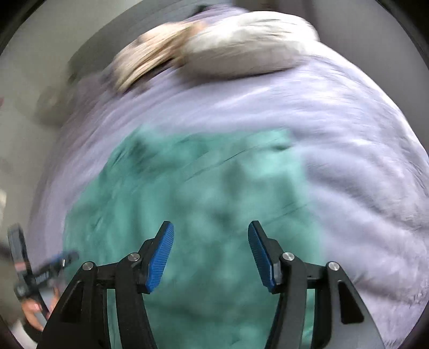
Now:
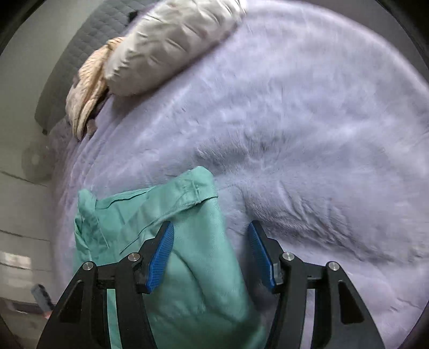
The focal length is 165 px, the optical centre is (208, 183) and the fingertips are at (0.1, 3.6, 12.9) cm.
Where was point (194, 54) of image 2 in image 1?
[272, 68]
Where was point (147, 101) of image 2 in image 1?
[219, 84]
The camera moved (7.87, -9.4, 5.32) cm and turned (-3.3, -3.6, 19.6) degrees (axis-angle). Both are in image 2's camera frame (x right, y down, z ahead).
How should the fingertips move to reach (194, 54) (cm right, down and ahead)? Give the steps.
In image 1: (272, 68)
Lens distortion: too large to triangulate
Depth by eye ≈ 18.4 cm
Right of the camera ≈ -2.0 cm
Down from the camera ≈ -18.5 cm
Offset = (right, down, depth) − fingertips = (-2.0, -18.5, 18.4) − (0.1, 3.6, 12.9) = (-2.1, -22.1, 5.5) cm
Between the fingers? no
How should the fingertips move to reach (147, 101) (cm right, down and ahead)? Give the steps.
In image 1: (219, 84)
Lens distortion: too large to triangulate
Depth by eye ≈ 25.4 cm
Right of the camera ≈ -10.9 cm
Down from the camera ≈ -14.5 cm
Offset = (right, down, depth) − fingertips = (-10.9, -14.5, 25.4) − (0.1, 3.6, 12.9) = (-11.0, -18.1, 12.5) cm
Between the fingers? no
